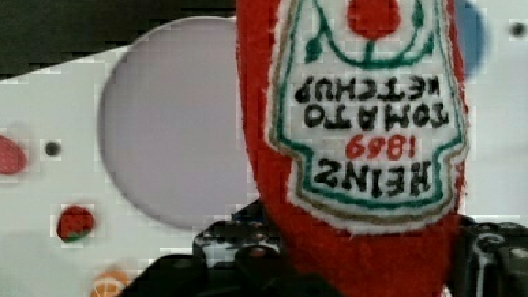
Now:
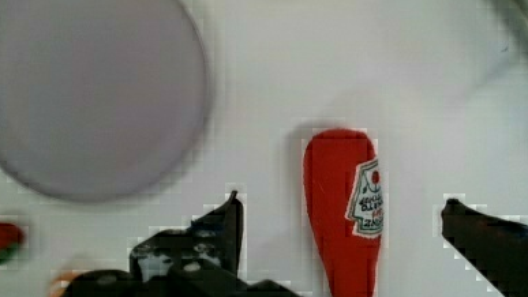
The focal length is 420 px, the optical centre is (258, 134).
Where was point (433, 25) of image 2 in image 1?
out of view
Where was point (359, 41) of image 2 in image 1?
out of view
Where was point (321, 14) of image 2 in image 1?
out of view
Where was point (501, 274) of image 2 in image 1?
on the gripper
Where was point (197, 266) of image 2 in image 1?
on the gripper
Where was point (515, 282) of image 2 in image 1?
on the gripper
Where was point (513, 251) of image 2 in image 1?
on the gripper
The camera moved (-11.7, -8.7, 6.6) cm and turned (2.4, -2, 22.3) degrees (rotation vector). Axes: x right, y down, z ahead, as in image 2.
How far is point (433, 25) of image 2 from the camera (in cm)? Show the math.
Same point in image 1: out of view, so can't triangulate
Estimated depth ≈ 40.4 cm
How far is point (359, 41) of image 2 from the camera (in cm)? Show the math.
Same point in image 1: out of view, so can't triangulate
Estimated depth ≈ 40.3 cm
